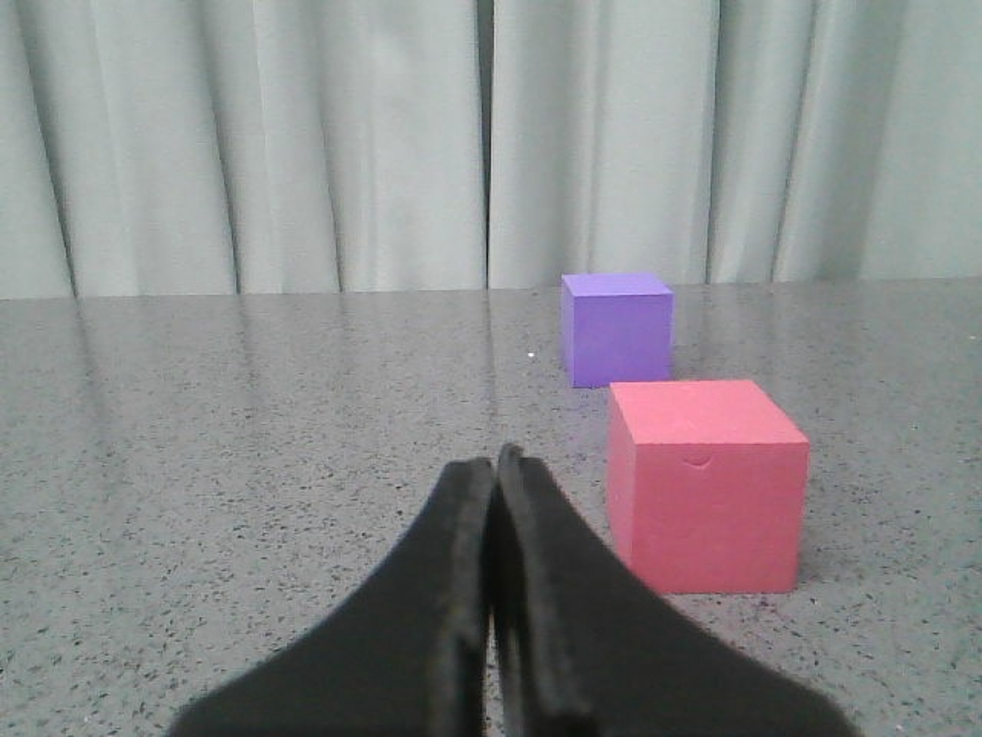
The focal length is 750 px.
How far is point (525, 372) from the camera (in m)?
0.505
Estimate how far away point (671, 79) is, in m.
0.669
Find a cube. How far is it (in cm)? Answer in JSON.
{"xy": [708, 459], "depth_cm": 25.9}
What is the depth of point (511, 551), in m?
0.096
